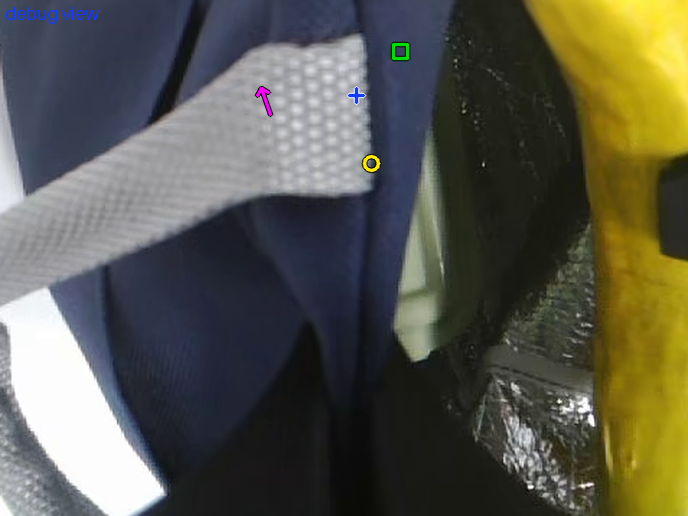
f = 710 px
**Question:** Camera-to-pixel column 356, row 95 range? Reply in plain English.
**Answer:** About 8.7 cm from the camera.

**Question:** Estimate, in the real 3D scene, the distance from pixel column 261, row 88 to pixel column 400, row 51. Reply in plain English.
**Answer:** 1.8 cm

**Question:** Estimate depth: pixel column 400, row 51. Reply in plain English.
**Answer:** That's 8.7 cm.

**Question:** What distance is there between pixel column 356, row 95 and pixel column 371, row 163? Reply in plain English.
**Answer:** It comes to 0.9 cm.

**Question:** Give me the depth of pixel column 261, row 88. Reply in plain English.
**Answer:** Its depth is about 8.7 cm.

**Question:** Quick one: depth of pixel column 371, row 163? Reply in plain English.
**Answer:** That's 9.0 cm.

